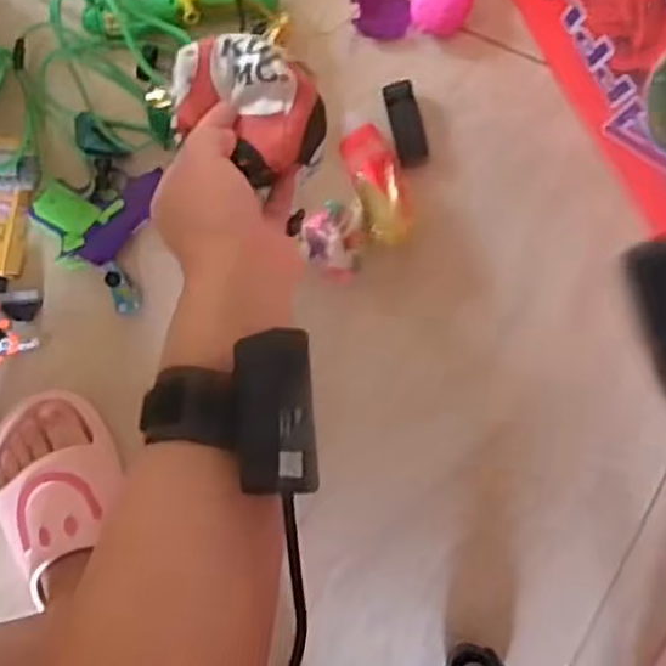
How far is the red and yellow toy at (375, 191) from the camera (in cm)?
70.2
